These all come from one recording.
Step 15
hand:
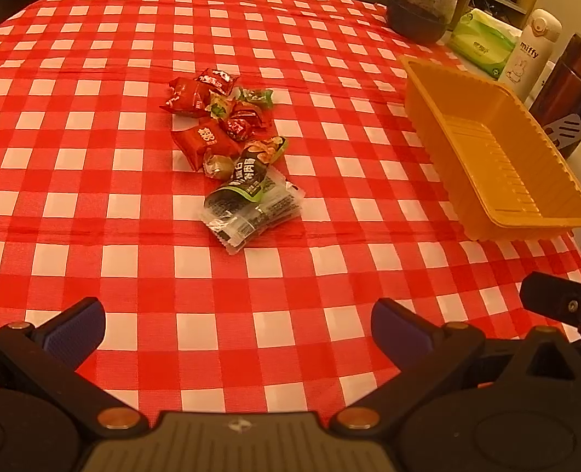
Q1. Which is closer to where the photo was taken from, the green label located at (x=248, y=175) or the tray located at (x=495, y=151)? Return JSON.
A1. {"estimate": "green label"}

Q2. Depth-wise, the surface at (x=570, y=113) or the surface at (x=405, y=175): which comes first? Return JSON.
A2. {"estimate": "surface at (x=405, y=175)"}

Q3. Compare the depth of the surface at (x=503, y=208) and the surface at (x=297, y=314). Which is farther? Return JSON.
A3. {"estimate": "surface at (x=503, y=208)"}

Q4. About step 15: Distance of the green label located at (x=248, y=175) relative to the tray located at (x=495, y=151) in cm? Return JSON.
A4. {"estimate_cm": 39.4}

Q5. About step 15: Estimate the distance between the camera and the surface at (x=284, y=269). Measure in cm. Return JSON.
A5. {"estimate_cm": 32.6}

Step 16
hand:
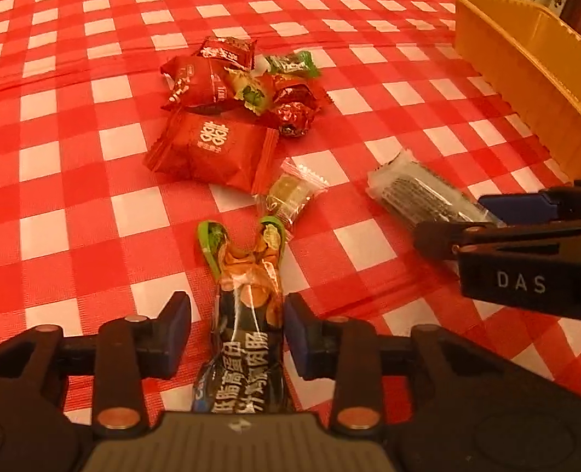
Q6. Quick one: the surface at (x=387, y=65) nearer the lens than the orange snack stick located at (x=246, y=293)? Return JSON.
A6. {"estimate": false}

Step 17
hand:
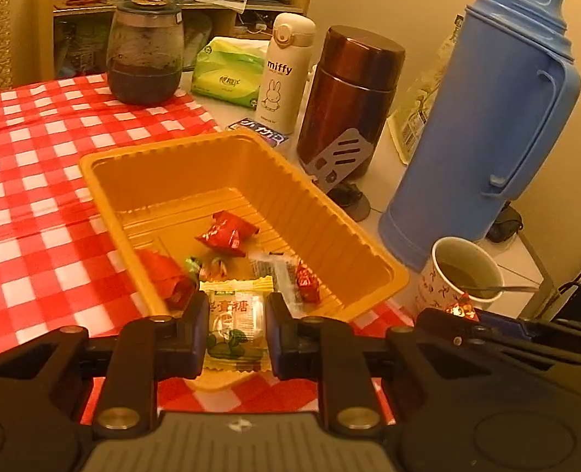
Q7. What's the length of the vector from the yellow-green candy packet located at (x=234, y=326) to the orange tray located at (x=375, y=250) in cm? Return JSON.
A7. {"estimate_cm": 26.1}

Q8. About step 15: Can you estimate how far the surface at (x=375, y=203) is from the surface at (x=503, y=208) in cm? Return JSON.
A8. {"estimate_cm": 18.8}

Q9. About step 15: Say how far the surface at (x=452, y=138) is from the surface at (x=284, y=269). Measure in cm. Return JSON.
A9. {"estimate_cm": 22.4}

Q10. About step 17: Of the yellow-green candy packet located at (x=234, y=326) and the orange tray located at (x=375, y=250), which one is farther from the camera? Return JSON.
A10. {"estimate": "orange tray"}

